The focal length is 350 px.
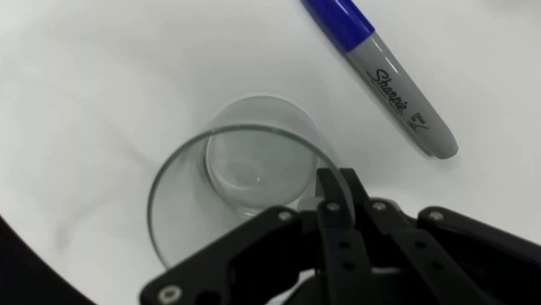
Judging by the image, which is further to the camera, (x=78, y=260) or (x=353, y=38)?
(x=78, y=260)

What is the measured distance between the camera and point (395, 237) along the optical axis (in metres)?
0.10

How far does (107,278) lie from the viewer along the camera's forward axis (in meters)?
0.25

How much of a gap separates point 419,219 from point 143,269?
0.20 metres

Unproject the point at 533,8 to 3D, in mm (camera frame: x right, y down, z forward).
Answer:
(147, -81, 193)

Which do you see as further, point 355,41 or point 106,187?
point 106,187

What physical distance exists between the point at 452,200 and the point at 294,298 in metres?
0.18

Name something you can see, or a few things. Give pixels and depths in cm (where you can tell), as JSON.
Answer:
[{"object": "glass container", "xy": [255, 162]}, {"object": "blue-capped marker", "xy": [379, 68], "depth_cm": 19.2}]

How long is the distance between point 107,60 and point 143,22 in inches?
1.24

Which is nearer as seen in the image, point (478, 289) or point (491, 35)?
point (478, 289)

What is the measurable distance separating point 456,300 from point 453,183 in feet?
0.54

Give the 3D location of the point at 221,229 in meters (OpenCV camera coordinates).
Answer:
(-0.032, 0.051, 0.229)

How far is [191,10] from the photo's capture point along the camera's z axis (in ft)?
0.66

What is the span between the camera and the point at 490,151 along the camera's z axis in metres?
0.21

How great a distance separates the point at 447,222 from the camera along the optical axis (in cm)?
11.5

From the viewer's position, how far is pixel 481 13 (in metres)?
0.20

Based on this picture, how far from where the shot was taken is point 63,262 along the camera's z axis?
24.2 centimetres

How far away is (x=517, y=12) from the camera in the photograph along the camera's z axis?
0.637 ft
